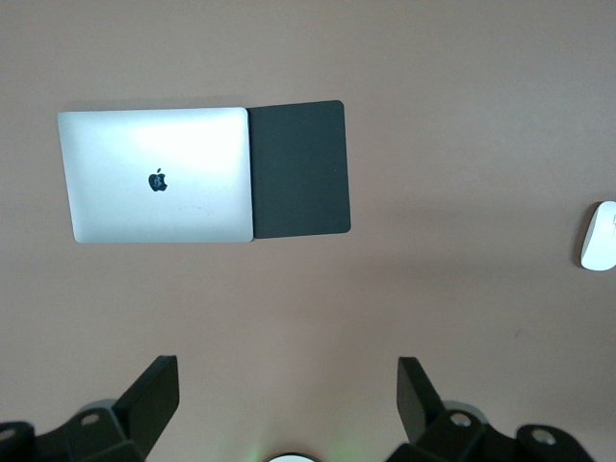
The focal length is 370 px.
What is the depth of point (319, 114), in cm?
57.7
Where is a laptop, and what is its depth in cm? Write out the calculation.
Pixel: (157, 175)
Opposite edges: (67, 179), (251, 174)
Span in the image = √((251 - 67)² + (179 - 174)²) = 184 px
Physical span ≈ 30.2 cm
Depth = focal length × physical span / span in the image = 370 × 30.2 / 184 = 60.7 cm
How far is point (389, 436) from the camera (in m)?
0.69
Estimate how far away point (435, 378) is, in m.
0.66
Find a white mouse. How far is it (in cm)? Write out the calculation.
Pixel: (600, 243)
Opposite edges: (598, 206), (598, 269)
Span in the image = 269 - 206 = 63 px
Physical span ≈ 10.4 cm
Depth = focal length × physical span / span in the image = 370 × 10.4 / 63 = 61.1 cm
